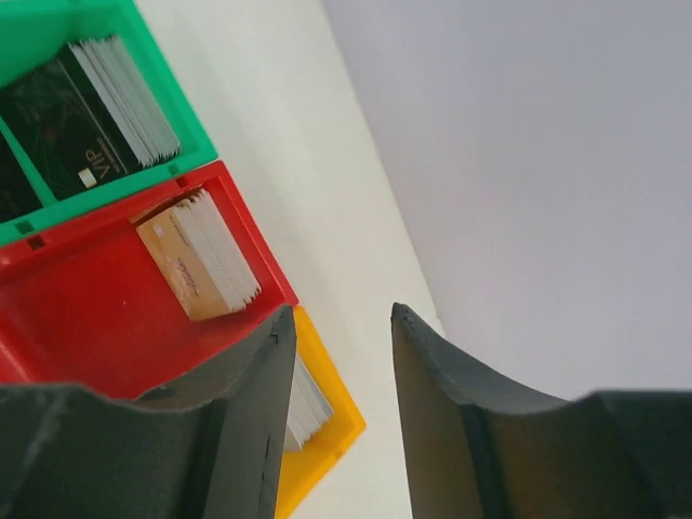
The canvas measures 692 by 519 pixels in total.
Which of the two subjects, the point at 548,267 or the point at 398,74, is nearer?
the point at 548,267

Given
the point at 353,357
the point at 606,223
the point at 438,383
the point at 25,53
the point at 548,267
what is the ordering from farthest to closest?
1. the point at 353,357
2. the point at 548,267
3. the point at 606,223
4. the point at 25,53
5. the point at 438,383

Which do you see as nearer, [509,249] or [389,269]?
[509,249]

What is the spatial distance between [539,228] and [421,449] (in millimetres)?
364

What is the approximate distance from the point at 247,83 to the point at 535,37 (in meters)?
0.259

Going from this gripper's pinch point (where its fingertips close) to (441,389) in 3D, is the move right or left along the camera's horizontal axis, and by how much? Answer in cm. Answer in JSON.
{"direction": "right", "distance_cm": 1.9}

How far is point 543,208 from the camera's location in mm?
393

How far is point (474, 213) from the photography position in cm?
44.9

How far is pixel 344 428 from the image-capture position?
13.58 inches

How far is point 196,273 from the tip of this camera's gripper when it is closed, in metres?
0.191

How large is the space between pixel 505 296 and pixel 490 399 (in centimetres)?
41.7

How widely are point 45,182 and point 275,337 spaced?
26.8 centimetres

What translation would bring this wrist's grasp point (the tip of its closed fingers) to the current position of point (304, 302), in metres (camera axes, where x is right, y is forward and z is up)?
(-0.041, 0.266, -0.019)

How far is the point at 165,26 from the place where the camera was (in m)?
0.360

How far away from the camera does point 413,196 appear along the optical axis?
1.633 ft

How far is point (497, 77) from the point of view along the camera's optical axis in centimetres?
37.8

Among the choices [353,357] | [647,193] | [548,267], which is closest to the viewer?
[647,193]

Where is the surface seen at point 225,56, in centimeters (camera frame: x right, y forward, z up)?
(-11.4, 39.2, 19.5)

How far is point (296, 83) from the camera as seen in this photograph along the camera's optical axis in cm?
44.1

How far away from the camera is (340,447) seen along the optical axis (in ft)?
1.094

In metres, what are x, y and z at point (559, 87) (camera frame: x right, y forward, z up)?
(0.175, 0.345, 0.147)

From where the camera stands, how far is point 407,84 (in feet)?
1.472

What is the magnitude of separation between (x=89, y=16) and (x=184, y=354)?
236 mm

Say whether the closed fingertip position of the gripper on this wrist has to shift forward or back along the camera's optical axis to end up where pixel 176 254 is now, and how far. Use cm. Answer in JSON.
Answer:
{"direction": "forward", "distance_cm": 15.8}

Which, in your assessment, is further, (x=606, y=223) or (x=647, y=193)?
(x=606, y=223)

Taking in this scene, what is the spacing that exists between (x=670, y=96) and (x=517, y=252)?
17.9 centimetres

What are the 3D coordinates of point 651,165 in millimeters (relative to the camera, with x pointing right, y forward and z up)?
(233, 320, 76)
